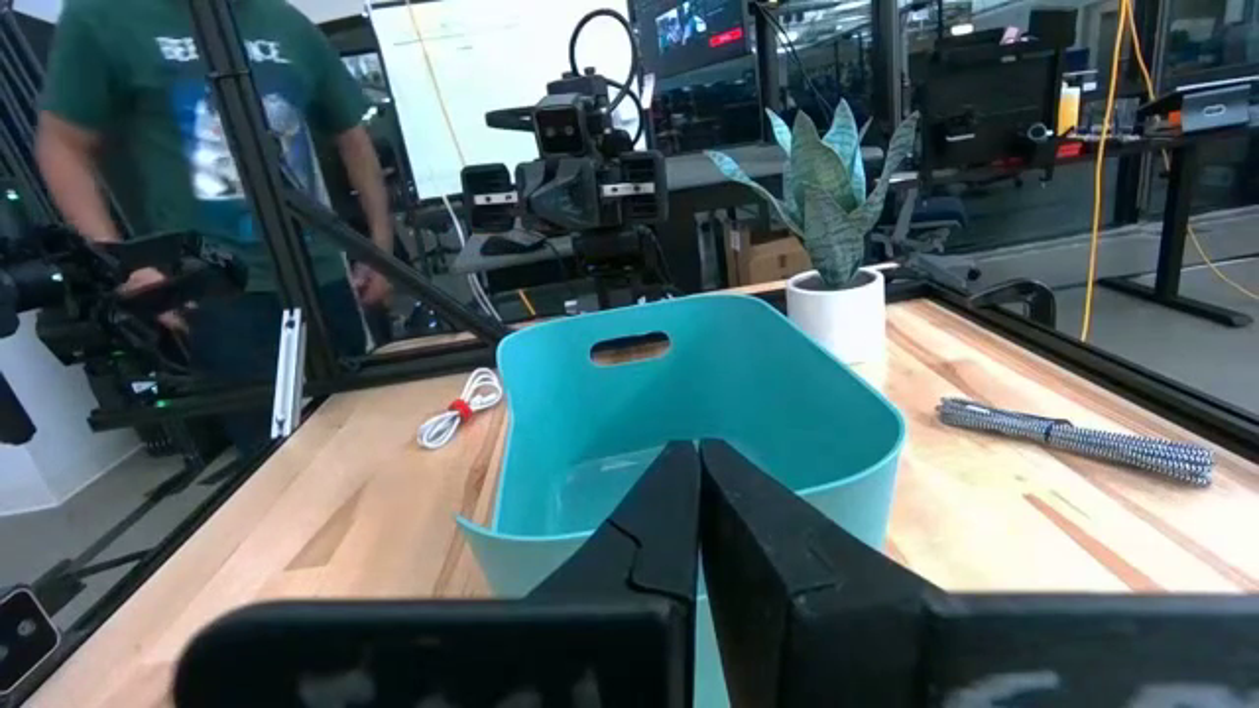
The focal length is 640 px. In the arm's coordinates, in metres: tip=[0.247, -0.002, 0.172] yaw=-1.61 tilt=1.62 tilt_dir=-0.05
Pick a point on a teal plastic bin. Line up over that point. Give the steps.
Teal plastic bin: at (744, 384)
Spot straight below the gripper: below the image
Offset right in the image ~ 0.046 m
Offset up in the image ~ 0.312 m
Image right, in the arm's axes = (cos(yaw), sin(yaw)) = (cos(-1.61), sin(-1.61)) = (-0.039, -0.999)
Image up, in the arm's axes = (-sin(yaw), cos(yaw)) = (0.999, -0.039)
Move = offset right * image right + offset up * image up = 0.046 * (-0.039, -0.999) + 0.312 * (0.999, -0.039) = (0.310, -0.058) m
Goal = tip + move = (0.247, -0.002) + (0.310, -0.058) = (0.557, -0.060) m
Length of the move = sqrt(0.310**2 + (-0.058)**2) = 0.315 m
Lined up before moving (within 0.02 m)? 0.315 >= 0.02, so no
